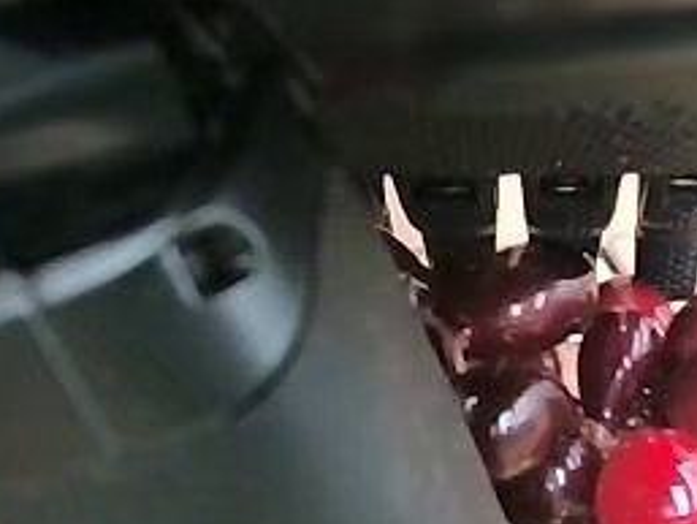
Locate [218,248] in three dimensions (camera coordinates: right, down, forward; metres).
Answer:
(-0.008, -0.001, 0.057)

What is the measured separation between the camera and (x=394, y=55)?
57 millimetres

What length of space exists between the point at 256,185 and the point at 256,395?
0.014 m

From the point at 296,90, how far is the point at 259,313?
0.016 m

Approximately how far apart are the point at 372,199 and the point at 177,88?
22 mm

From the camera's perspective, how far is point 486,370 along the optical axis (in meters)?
0.135

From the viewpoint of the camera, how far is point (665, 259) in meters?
0.146

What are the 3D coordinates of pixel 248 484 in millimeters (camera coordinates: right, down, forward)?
(-7, 15, 57)

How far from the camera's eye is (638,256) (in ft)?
0.500

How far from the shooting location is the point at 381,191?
0.296 ft

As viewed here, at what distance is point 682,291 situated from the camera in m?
0.151

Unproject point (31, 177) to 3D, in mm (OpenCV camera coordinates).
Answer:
(-20, -5, 57)

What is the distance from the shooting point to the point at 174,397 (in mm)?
55

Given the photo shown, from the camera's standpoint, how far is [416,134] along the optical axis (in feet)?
0.221

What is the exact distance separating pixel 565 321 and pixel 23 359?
0.104 metres

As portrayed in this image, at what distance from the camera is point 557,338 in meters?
0.142

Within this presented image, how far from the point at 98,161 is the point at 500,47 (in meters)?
0.027
